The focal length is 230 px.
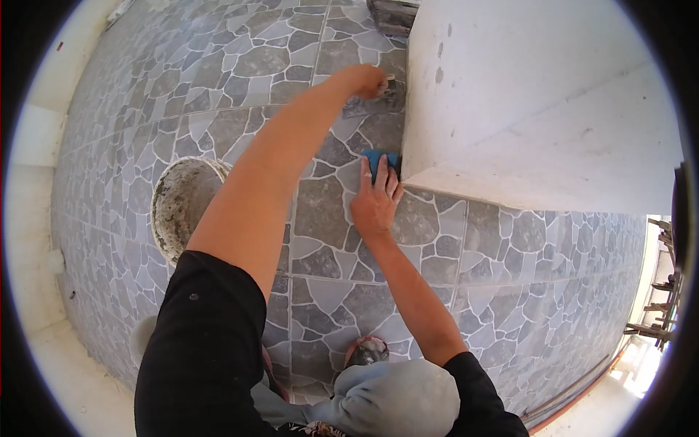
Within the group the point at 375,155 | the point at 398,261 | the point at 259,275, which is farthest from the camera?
the point at 375,155

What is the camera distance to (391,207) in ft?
1.50

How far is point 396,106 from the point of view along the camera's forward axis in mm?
475

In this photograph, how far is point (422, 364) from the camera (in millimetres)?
223

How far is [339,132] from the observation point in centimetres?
48.5

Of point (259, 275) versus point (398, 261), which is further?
point (398, 261)

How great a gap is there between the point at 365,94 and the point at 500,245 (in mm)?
491

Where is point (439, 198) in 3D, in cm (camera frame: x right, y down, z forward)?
(21.1, -4.8, 48.9)

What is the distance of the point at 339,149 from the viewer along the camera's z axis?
1.604 ft

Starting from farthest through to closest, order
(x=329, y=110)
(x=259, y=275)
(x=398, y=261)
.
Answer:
(x=398, y=261) → (x=329, y=110) → (x=259, y=275)

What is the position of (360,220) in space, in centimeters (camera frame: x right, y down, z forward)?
(2.5, 0.3, 44.4)

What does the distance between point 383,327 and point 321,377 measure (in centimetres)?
23.7

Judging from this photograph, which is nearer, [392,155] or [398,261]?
[398,261]

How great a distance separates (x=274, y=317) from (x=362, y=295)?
0.748 feet

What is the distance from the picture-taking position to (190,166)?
346 millimetres

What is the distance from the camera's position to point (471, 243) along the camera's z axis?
49.3cm

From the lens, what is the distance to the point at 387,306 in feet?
1.64

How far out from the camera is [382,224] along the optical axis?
17.75 inches

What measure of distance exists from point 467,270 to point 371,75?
487mm

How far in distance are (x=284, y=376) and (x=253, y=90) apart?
0.79m

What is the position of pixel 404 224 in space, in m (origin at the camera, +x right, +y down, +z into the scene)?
(0.126, 0.011, 0.492)

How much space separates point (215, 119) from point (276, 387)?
0.73 meters
